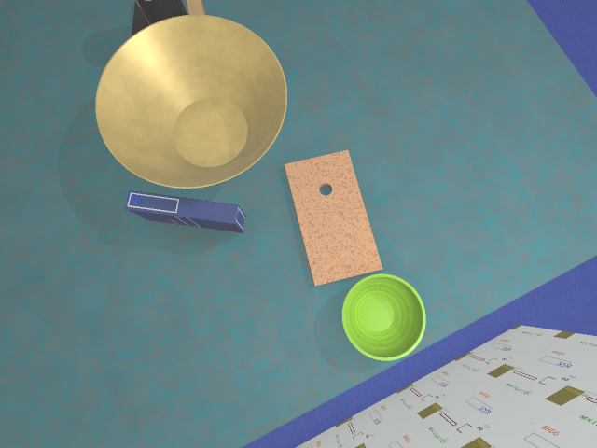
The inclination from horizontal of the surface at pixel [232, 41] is 58 degrees.
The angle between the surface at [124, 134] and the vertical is 32 degrees.
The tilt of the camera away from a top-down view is 11 degrees.
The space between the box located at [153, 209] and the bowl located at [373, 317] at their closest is 18.1 cm.
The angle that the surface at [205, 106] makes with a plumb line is 90 degrees.
